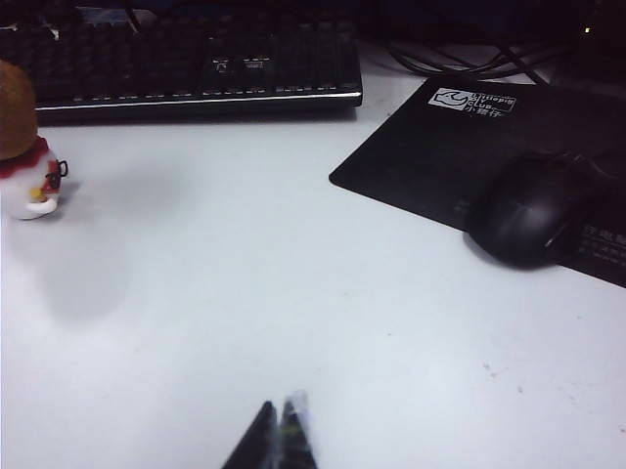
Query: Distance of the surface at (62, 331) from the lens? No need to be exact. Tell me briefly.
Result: The surface at (62, 331) has a depth from the camera of 9 in.
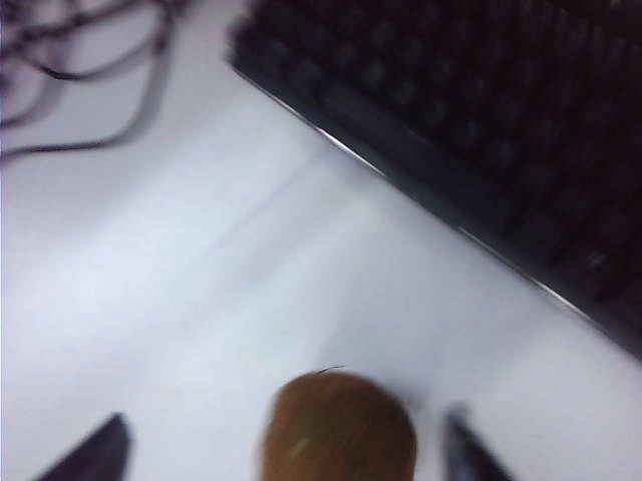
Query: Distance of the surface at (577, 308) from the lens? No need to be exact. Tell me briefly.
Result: The surface at (577, 308) has a depth from the camera of 8 in.
